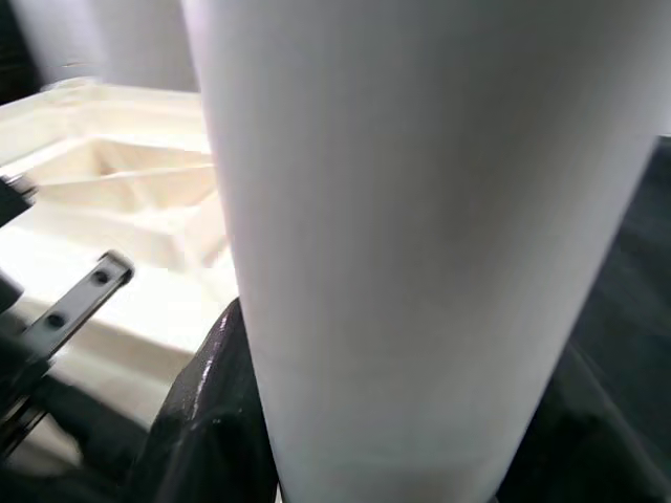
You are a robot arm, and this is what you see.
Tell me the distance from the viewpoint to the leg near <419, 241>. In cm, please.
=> 4.7 cm
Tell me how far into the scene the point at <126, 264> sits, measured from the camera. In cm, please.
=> 17.9 cm
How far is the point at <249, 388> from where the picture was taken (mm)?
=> 59 mm
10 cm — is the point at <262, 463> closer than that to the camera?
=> Yep
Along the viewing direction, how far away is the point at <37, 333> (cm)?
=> 14.7 cm
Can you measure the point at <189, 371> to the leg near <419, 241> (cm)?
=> 3.9 cm
